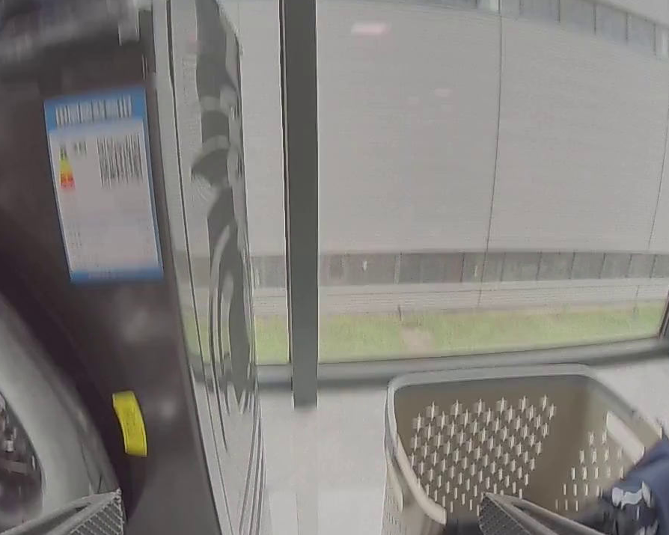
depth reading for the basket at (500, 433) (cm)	60
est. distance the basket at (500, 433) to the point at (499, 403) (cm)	6
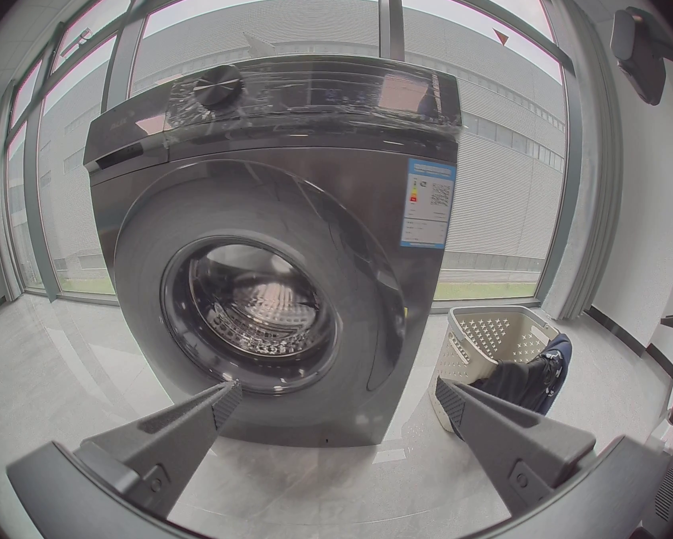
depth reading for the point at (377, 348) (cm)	28
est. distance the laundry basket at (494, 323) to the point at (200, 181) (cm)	88
